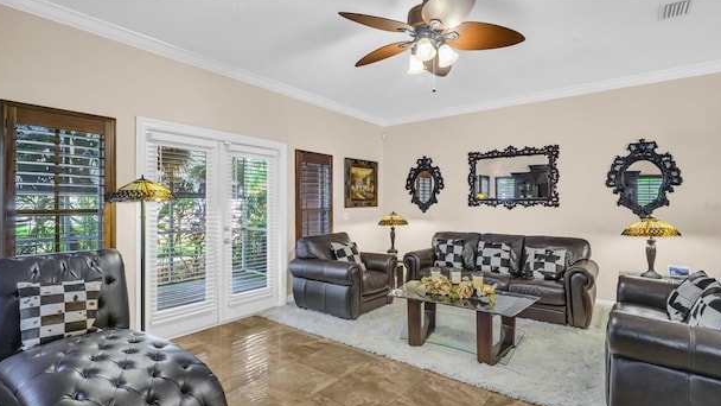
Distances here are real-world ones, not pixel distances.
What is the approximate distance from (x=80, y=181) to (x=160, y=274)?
1.12 m

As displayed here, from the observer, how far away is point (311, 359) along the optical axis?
123 inches

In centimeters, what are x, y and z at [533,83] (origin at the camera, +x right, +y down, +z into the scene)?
(221, -153, 456)

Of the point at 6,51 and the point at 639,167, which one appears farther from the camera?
the point at 639,167

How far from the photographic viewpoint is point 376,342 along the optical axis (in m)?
3.42

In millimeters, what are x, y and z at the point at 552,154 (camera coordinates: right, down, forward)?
(2645, -663, 4901)

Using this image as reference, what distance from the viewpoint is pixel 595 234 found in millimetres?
4597

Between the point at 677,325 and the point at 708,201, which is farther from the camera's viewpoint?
the point at 708,201

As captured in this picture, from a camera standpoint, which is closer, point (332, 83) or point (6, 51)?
point (6, 51)

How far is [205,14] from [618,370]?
12.8 ft

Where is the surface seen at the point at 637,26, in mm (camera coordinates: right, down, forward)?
(2415, -1535, 3099)

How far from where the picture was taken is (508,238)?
486 cm

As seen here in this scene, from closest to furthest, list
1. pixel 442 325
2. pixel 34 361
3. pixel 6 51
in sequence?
pixel 34 361 → pixel 6 51 → pixel 442 325

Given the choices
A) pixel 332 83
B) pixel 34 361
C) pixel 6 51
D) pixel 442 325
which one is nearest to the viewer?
pixel 34 361

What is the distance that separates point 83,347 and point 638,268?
5444mm

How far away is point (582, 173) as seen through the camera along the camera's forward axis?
15.4 ft

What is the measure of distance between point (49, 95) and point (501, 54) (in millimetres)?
4037

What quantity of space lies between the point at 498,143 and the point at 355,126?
7.48ft

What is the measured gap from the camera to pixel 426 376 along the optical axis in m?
2.78

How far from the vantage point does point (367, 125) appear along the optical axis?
6.22 metres

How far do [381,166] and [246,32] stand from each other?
146 inches

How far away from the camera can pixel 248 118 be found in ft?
14.2

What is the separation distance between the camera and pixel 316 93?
16.4 ft
